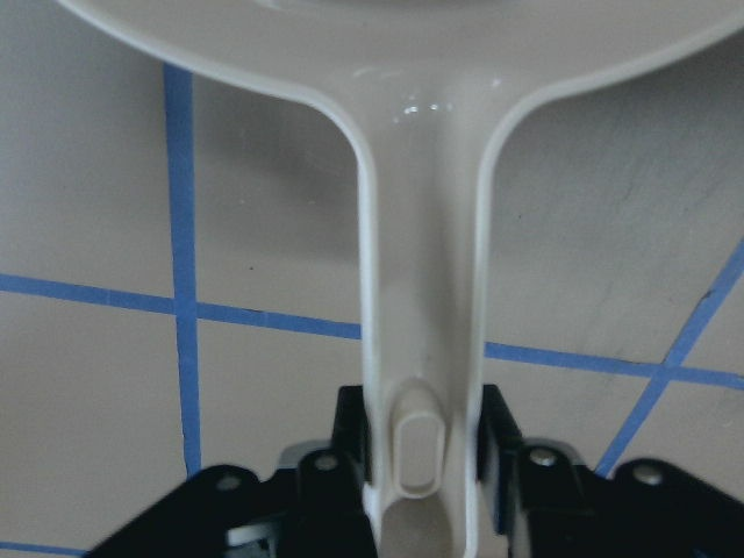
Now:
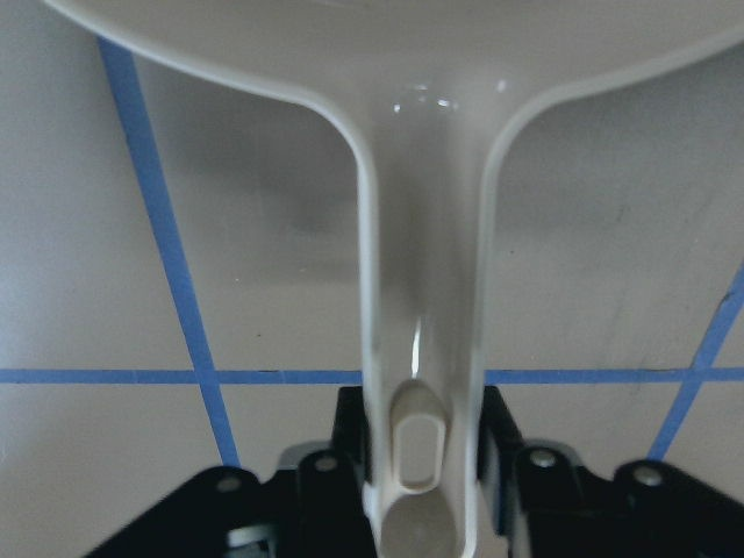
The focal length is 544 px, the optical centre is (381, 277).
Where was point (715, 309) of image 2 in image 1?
[695, 306]
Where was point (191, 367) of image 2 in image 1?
[171, 295]
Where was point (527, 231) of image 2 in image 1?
[537, 197]
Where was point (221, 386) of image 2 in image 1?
[198, 321]
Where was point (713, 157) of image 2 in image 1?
[720, 149]
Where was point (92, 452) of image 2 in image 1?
[42, 379]
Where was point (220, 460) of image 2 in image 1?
[179, 406]
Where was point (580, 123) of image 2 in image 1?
[608, 93]
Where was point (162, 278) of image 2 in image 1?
[162, 190]
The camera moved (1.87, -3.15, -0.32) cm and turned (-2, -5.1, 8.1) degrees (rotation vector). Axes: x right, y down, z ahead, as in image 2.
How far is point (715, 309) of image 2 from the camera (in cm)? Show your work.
In image 1: (695, 306)
Lens distortion: small
Corrected for the turn = (695, 306) rotated by (2, 5.1, -8.1) degrees = (763, 237)
Parallax in y = 237 − 309 = -72 px
Pixels from centre = 237 − 277 = -40 px
Depth = (focal length × move down − pixels from centre × move ahead) / parallax = (544 × (-3.15) − (-40) × (-0.32)) / (-72) = (-1713.6 − 12.8) / (-72) = -1726.4 / (-72) = 24.0 cm
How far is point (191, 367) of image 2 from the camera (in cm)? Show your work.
In image 1: (171, 295)
Lens distortion: small
Corrected for the turn = (171, 295) rotated by (2, 5.1, -8.1) degrees = (228, 301)
Parallax in y = 301 − 367 = -66 px
Pixels from centre = 301 − 277 = 24 px
Depth = (focal length × move down − pixels from centre × move ahead) / parallax = (544 × (-3.15) − 24 × (-0.32)) / (-66) = (-1713.6 − (-7.68)) / (-66) = -1705.92 / (-66) = 25.8 cm
